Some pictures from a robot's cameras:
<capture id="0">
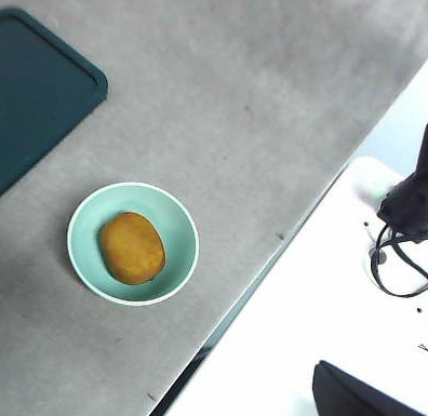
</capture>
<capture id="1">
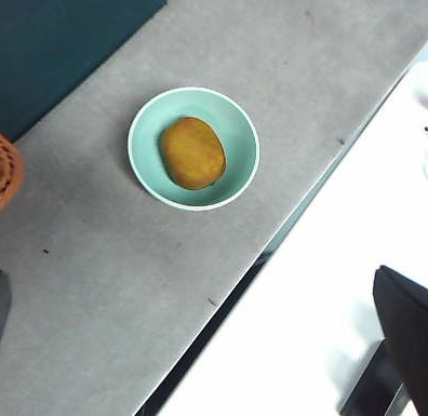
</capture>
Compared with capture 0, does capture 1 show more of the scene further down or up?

down

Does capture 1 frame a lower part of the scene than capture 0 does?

yes

